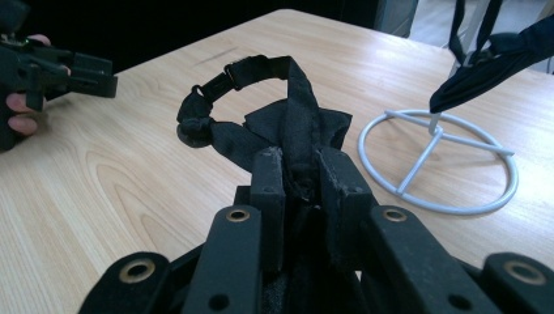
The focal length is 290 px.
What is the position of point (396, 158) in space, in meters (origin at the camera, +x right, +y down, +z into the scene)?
(0.113, 0.002, 0.268)

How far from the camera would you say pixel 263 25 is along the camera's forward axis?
0.53 metres

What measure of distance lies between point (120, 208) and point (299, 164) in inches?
7.84

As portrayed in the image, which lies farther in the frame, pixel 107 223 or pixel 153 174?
pixel 153 174

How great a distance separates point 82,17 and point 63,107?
2.321 feet

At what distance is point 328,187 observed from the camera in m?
0.09

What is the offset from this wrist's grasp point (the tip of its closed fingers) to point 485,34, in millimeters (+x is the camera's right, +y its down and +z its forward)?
(97, -68, 30)

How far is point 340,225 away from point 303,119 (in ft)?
0.19

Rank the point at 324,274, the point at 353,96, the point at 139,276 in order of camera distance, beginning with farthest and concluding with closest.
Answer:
the point at 353,96, the point at 324,274, the point at 139,276

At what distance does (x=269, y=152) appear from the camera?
0.10m

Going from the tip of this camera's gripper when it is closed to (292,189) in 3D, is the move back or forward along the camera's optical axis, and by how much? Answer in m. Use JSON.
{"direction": "back", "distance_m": 0.019}

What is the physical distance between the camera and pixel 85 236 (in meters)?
0.22

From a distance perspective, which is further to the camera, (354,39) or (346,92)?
(354,39)

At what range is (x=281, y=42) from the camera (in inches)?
18.50

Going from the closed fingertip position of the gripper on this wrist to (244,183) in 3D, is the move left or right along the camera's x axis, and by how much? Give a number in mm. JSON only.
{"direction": "left", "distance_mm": 37}

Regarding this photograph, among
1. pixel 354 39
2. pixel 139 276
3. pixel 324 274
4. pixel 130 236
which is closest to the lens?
pixel 139 276

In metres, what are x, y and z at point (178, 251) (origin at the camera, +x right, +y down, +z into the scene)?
(-0.072, 0.070, 0.209)

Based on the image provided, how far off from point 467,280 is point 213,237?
0.163 feet

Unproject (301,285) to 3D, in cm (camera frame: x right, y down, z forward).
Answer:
(0.7, 3.6, 8.0)

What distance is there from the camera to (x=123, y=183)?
10.20 inches

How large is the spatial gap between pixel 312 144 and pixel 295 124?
12mm

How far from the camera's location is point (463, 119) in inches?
11.66

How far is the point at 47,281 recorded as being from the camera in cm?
19.6

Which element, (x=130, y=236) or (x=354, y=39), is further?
(x=354, y=39)

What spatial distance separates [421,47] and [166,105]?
0.39 m

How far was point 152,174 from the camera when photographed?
0.27 meters

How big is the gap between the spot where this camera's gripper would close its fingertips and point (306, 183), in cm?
1.6
